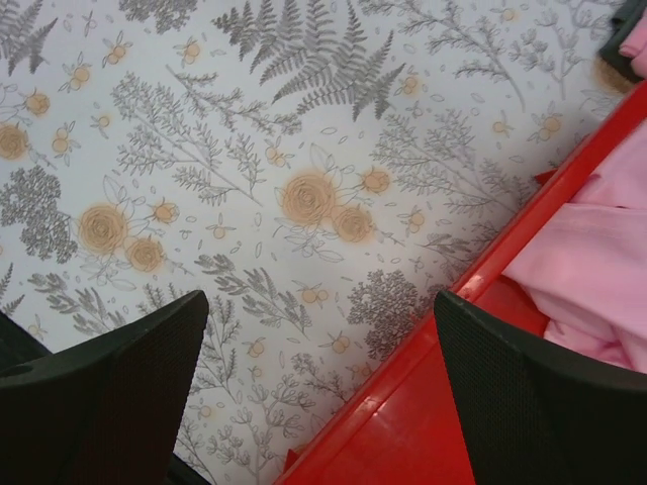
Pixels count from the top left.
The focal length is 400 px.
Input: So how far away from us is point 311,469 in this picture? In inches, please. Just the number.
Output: 9.7
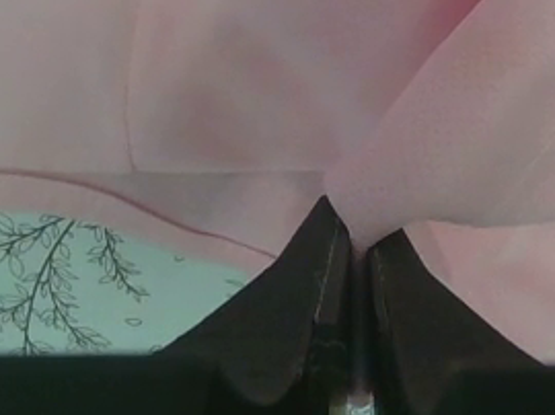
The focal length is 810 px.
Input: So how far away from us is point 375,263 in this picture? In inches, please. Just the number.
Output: 4.3
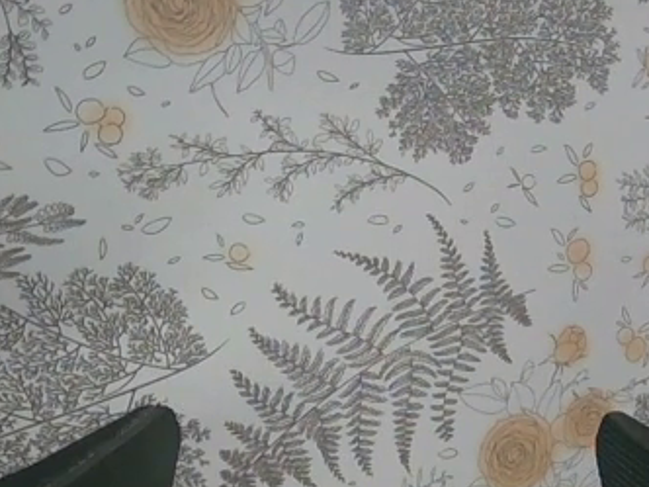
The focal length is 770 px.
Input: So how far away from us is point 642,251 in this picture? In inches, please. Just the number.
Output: 14.1
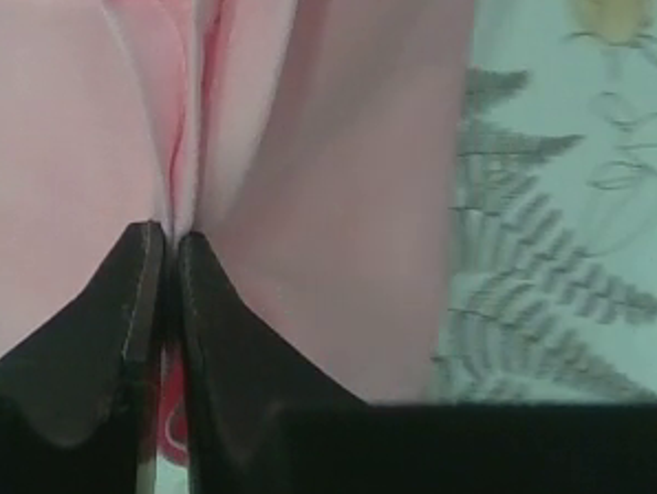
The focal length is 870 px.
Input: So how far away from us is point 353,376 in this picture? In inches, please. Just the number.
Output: 8.1
